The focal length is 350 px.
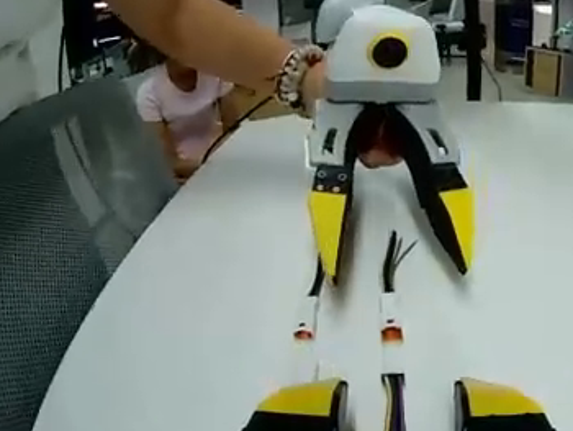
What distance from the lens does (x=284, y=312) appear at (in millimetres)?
192

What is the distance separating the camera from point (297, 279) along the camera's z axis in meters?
0.215

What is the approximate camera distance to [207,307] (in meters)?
0.210

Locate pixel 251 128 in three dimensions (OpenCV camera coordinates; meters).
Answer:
(-0.067, -0.151, 0.602)

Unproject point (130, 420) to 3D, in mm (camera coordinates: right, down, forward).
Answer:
(-90, 99, 144)

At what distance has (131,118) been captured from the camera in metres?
0.379

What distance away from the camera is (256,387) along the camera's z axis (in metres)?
0.150

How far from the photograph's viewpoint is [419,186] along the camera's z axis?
0.213m

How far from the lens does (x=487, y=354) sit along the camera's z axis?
131 mm

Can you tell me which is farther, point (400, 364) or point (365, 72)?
point (365, 72)

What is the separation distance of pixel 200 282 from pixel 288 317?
78 millimetres

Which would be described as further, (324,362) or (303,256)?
(303,256)

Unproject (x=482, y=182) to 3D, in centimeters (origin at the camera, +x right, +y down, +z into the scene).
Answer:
(17.5, -3.2, 27.8)

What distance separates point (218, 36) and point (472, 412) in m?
0.365

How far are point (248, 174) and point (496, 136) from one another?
317 mm

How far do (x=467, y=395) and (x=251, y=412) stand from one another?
96 mm

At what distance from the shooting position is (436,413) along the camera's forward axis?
115 millimetres

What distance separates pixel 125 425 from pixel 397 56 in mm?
261

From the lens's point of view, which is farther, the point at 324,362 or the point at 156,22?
the point at 156,22

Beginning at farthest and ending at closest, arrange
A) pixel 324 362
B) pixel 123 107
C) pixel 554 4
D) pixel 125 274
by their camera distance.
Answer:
pixel 554 4 > pixel 123 107 > pixel 125 274 > pixel 324 362

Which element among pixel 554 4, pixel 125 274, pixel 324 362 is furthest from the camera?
pixel 554 4

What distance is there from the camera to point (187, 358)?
0.578 ft

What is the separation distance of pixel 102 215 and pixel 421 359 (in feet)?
0.990
